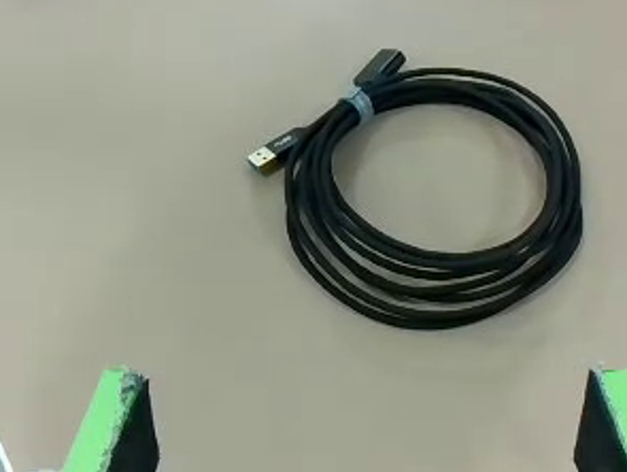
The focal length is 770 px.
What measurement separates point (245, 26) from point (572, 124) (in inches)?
8.13

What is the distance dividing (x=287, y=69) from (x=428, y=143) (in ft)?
0.315

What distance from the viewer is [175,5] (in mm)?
475

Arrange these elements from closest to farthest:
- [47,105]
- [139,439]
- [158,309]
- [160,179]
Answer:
[139,439], [158,309], [160,179], [47,105]

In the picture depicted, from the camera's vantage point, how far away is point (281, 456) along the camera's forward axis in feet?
1.096

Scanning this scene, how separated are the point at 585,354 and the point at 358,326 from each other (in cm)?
11.1

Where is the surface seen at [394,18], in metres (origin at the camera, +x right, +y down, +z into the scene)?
(0.050, -0.135, 0.463)

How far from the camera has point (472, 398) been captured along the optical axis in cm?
34.4

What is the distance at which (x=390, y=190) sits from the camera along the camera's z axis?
40.1 cm

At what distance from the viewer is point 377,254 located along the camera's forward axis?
1.188ft

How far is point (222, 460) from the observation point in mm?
333

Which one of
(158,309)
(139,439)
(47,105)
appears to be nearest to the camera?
(139,439)

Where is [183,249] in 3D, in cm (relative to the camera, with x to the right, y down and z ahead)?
(-6.6, 0.7, 38.7)

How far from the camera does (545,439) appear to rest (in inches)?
13.11

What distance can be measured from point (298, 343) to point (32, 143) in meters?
0.197

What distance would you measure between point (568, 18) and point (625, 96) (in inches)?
2.74

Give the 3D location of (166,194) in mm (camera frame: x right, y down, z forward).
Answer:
(-78, -22, 403)

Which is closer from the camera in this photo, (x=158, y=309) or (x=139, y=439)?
(x=139, y=439)

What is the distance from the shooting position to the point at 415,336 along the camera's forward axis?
0.360 meters

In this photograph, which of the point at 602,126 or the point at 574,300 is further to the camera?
the point at 602,126

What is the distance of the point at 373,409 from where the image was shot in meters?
0.344

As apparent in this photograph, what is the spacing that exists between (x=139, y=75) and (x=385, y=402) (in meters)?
0.242
